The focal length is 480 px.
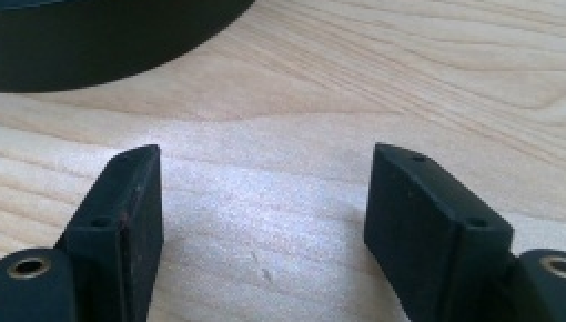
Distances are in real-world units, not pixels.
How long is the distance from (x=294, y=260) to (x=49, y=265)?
58mm

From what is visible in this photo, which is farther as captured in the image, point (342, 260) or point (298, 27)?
point (298, 27)

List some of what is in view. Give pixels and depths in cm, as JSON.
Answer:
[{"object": "bare tabletop", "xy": [476, 67], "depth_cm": 14.0}, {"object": "tray wall", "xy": [89, 34], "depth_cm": 11.2}]

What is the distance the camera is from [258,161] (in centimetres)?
12.0

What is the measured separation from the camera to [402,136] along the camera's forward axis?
12.6 centimetres

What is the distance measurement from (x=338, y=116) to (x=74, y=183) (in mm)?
69

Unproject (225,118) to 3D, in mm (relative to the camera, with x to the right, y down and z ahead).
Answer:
(-15, -11, 126)

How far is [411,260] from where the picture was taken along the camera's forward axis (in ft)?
0.27

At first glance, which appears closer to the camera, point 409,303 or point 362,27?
point 409,303

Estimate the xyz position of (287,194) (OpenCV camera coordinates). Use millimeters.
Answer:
(1, 8, 116)

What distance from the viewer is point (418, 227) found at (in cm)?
7.9

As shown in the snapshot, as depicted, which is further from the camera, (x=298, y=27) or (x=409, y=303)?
(x=298, y=27)

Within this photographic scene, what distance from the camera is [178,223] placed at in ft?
0.36

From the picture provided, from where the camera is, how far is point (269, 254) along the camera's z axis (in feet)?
0.35

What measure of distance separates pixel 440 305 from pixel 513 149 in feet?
0.22

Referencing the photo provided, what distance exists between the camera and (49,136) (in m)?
0.12

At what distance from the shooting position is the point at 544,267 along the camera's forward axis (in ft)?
0.22

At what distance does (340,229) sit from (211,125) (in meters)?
0.04
